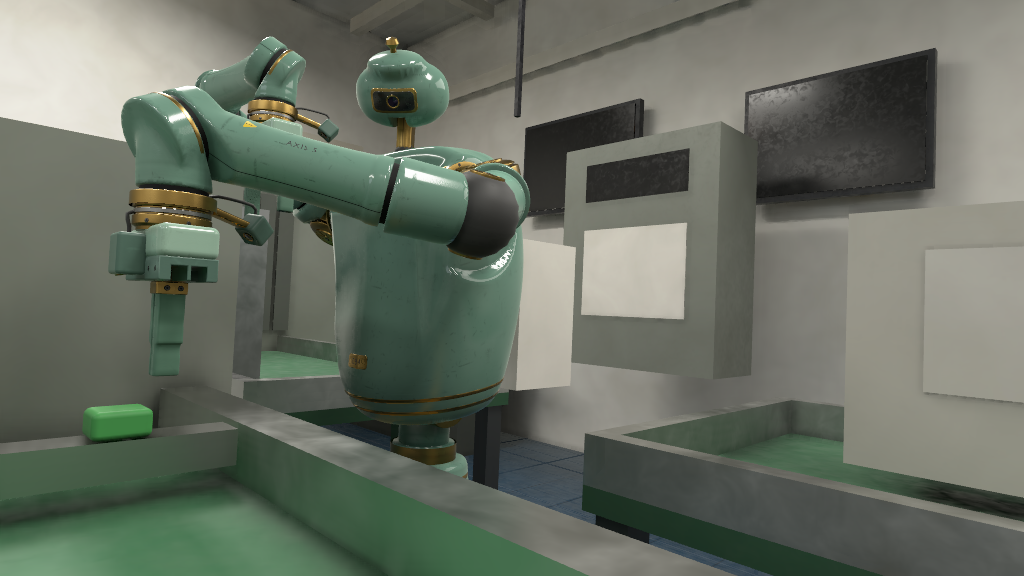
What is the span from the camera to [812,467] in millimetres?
1108

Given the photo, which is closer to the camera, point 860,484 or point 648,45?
point 860,484

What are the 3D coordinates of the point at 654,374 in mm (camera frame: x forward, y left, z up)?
(3913, -941, -571)

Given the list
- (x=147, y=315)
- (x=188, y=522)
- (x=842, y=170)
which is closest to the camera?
(x=188, y=522)

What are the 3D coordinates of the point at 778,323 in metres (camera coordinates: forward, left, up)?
(3.367, -1.514, -0.202)

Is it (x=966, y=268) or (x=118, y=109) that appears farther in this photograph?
(x=118, y=109)

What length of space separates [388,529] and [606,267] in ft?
9.127

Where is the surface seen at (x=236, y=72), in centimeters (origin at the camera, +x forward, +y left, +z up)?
(91.0, 42.3, 33.1)

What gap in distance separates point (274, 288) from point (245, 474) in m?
2.788

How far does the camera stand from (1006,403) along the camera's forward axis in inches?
30.28

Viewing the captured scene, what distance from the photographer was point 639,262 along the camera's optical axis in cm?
292.6

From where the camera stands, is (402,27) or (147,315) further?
(402,27)

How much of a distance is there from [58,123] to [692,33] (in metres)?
4.386

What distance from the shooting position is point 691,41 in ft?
12.661

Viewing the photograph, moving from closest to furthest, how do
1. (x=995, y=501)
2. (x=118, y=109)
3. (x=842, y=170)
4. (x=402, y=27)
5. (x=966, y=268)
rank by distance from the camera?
1. (x=966, y=268)
2. (x=995, y=501)
3. (x=842, y=170)
4. (x=118, y=109)
5. (x=402, y=27)

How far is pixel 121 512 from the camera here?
0.431m

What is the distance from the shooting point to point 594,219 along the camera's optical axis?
3145 mm

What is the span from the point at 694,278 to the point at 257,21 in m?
4.473

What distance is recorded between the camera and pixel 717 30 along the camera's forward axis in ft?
12.251

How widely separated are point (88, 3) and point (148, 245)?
16.620 feet

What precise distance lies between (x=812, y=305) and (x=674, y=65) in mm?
1811

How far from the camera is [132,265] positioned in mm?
505

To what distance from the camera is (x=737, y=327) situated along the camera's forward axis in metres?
2.800
